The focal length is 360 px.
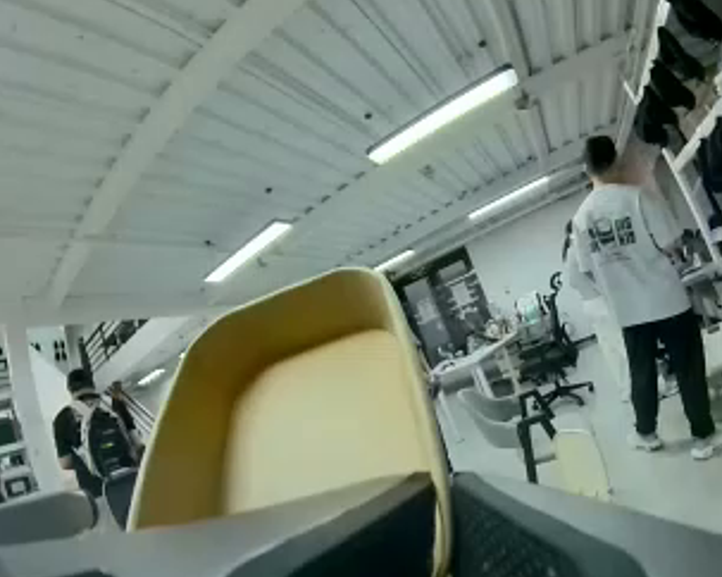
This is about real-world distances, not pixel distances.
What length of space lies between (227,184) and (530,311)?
3.985 meters

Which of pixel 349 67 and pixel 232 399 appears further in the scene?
pixel 349 67

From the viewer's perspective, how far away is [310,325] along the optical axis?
19.2 cm

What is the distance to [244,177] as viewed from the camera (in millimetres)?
3076

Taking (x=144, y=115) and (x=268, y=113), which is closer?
(x=144, y=115)

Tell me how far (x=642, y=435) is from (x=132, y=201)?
3960mm

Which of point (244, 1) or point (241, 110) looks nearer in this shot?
point (244, 1)

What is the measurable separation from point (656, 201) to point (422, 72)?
6.317 feet

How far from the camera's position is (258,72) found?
2.051m

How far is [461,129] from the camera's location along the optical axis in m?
3.186

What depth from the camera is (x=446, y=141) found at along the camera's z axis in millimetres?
3326

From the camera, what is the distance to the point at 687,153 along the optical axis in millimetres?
1182

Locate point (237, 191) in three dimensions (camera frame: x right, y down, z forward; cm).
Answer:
(-113.6, -86.4, 323.4)

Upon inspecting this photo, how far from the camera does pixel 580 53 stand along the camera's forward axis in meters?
2.447

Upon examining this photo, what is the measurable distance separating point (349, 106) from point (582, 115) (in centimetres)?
302.5

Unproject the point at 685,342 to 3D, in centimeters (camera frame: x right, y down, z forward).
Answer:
(146.2, 24.8, 121.4)

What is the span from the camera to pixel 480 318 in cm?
488.9

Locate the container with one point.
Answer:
[301,418]
